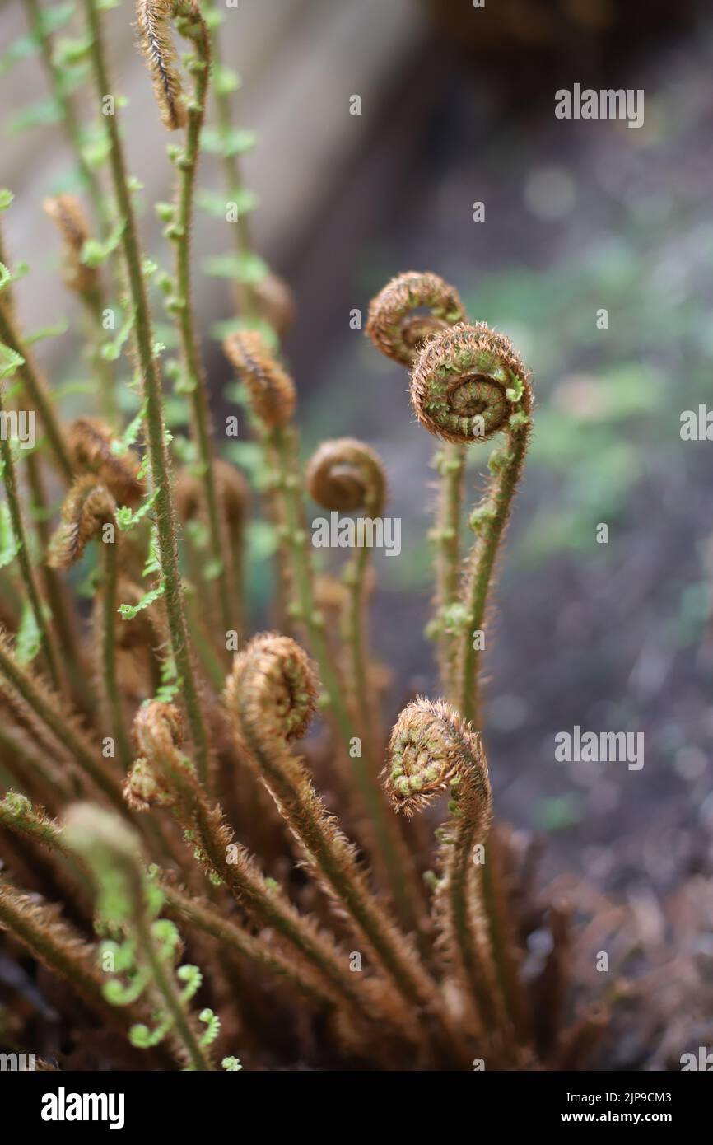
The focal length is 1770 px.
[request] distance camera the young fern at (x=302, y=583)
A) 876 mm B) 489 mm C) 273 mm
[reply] B) 489 mm
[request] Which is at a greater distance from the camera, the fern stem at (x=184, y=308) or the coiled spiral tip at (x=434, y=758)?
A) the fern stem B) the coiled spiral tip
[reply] A) the fern stem
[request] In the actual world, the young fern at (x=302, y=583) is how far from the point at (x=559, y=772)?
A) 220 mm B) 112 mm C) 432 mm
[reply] A) 220 mm
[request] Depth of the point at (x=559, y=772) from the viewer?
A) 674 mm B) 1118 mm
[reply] A) 674 mm
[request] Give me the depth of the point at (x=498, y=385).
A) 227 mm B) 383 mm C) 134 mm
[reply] B) 383 mm
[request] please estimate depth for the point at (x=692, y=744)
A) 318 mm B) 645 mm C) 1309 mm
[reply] B) 645 mm
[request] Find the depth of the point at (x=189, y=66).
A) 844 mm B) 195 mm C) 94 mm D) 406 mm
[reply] D) 406 mm
